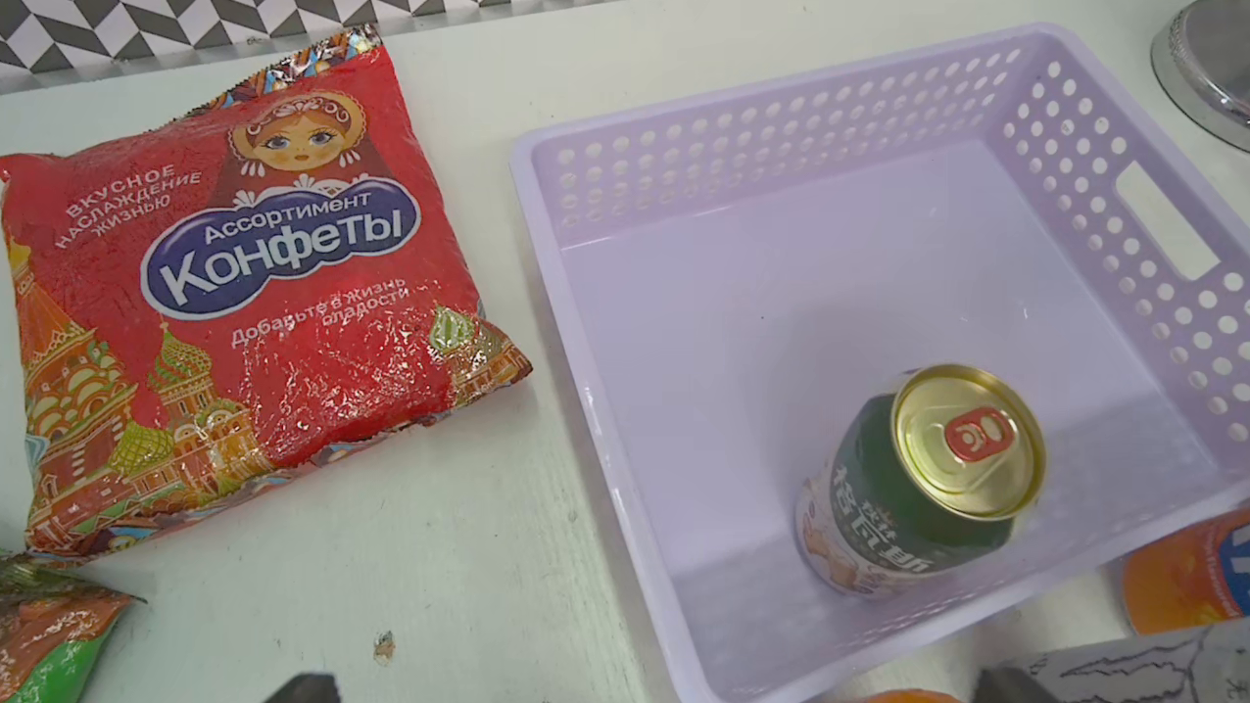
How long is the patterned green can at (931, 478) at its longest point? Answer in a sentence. It's 112mm long.
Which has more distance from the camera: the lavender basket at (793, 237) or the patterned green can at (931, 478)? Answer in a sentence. The lavender basket is deeper.
